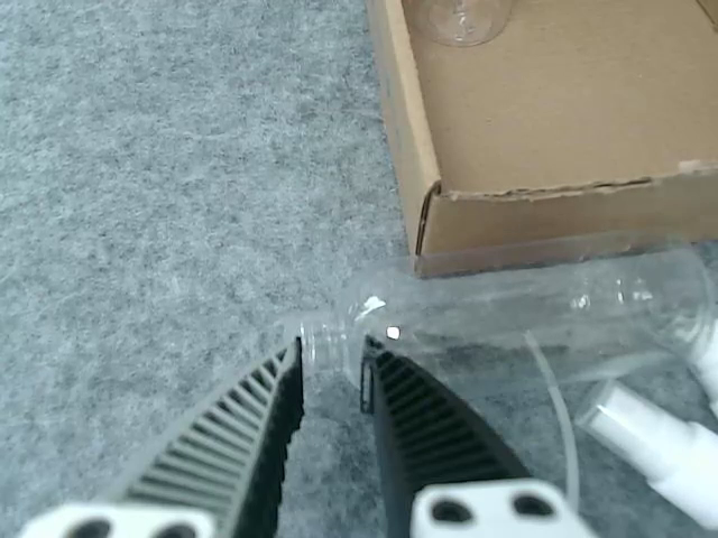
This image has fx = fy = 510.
Q: Pick the nearer of the spot at pixel (126, 306) and the spot at pixel (436, 22).
A: The spot at pixel (126, 306)
Q: If I drew a straight line from the spot at pixel (436, 22) to the spot at pixel (126, 306), how long would it be?
A: 17.7 cm
Q: What's the camera depth reading for the spot at pixel (496, 84)?
A: 22.0 cm
